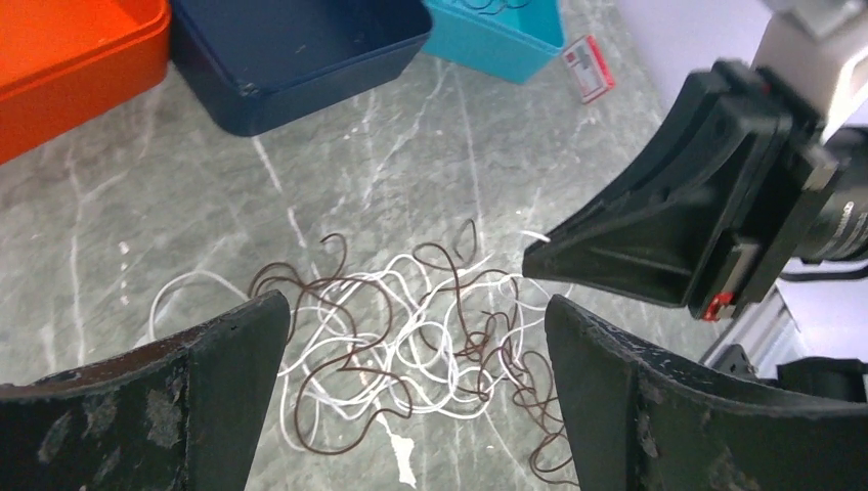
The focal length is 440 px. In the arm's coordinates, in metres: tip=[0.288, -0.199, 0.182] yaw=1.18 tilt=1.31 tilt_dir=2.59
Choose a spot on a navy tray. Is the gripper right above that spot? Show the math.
Navy tray: at (272, 56)
Going straight down, the gripper lands at: (288, 357)
Offset right in the picture ≈ -0.044 m
Offset up in the picture ≈ 0.221 m
Picture right, in the arm's axes = (cos(yaw), sin(yaw)) = (cos(1.18), sin(1.18)) = (0.381, 0.925)
Picture up, in the arm's axes = (-sin(yaw), cos(yaw)) = (-0.925, 0.381)
Move = offset right × picture right + offset up × picture up = -0.044 × (0.381, 0.925) + 0.221 × (-0.925, 0.381) = (-0.221, 0.044) m
Target = tip + move = (0.288, -0.199) + (-0.221, 0.044) = (0.067, -0.155) m
Length of the move = √((-0.221)² + 0.044²) = 0.225 m
Lined up (within 0.02 m)? 0.225 ≥ 0.02, so no
